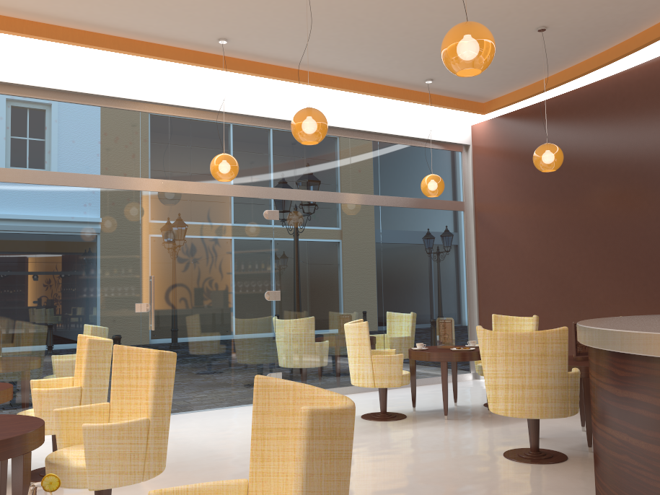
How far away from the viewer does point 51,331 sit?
6.52m

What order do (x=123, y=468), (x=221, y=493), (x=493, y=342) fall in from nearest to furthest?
(x=221, y=493)
(x=123, y=468)
(x=493, y=342)

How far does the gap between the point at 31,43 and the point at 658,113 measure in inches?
261

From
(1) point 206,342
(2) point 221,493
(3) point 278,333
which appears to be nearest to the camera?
(2) point 221,493

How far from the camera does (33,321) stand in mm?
6444

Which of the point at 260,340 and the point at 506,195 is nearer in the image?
the point at 260,340

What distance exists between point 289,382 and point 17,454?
5.19 ft

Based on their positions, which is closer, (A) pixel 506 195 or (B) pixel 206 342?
(B) pixel 206 342

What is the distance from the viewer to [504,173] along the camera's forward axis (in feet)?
29.9

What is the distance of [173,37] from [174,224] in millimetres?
2029

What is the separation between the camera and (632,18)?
6.49 m

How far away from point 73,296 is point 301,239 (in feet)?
9.19

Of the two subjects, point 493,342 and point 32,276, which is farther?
point 32,276

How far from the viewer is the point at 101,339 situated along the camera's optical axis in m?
4.74

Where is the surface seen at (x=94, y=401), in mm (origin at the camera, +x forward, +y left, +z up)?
(4691, 1737, -1134)

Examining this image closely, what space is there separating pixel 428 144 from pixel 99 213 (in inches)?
188

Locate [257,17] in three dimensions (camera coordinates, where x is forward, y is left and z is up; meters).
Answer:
(6.23, 0.70, 2.24)

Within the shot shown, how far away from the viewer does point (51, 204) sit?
6.62 m

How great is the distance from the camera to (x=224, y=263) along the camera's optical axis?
756 cm

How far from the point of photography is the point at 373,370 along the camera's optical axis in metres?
6.46

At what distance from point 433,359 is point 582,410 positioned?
4.83ft

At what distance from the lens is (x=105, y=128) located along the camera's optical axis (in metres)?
6.96

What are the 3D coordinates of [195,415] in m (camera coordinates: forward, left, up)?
(7.02, 1.48, -1.85)
